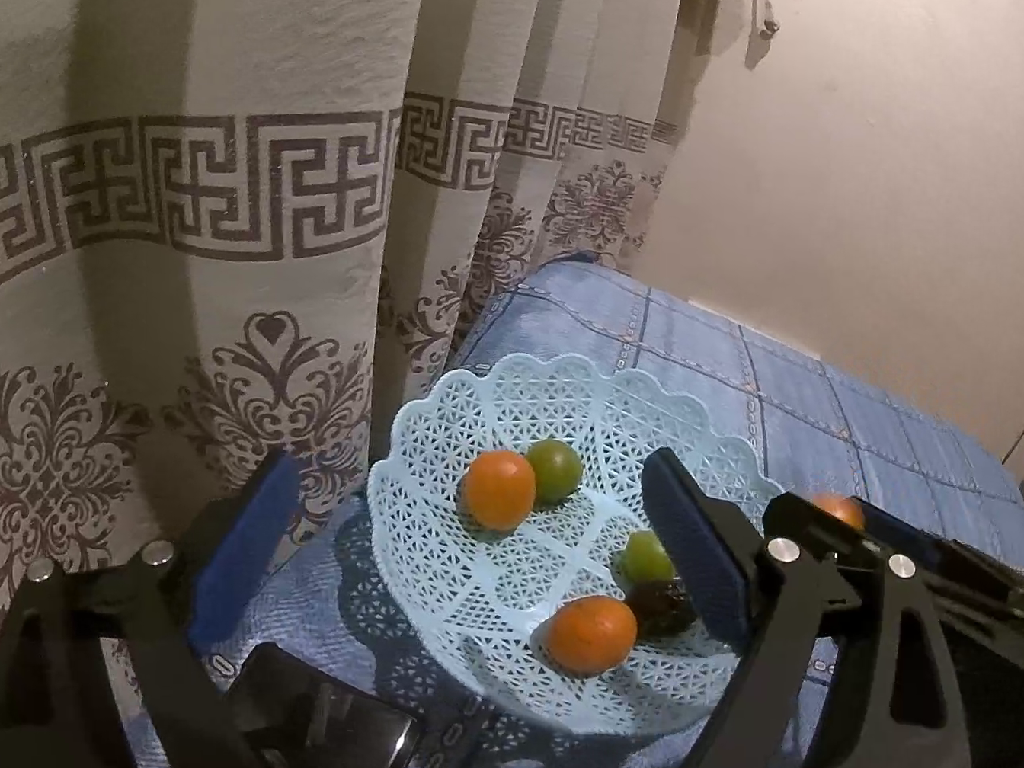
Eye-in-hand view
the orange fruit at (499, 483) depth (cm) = 22.1
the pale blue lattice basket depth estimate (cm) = 19.9
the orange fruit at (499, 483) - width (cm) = 3.7
